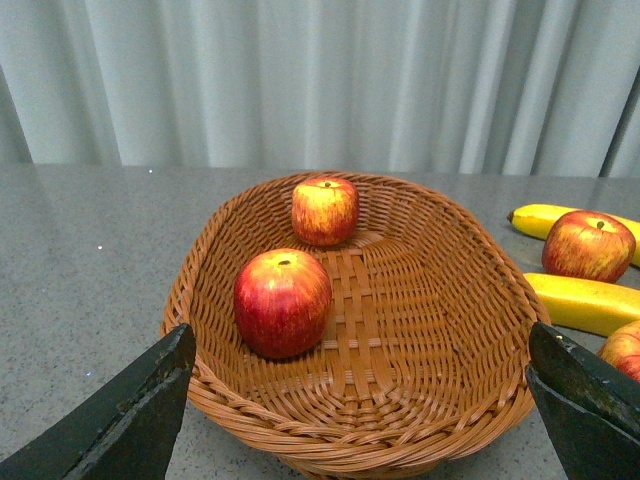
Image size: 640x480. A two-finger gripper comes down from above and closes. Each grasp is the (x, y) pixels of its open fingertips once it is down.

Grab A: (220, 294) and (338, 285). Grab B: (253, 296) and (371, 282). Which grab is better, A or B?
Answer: A

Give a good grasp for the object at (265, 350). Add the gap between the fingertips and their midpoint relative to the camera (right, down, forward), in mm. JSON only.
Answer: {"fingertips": [[218, 308], [345, 301]], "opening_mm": 88, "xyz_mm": [-25, 41, 276]}

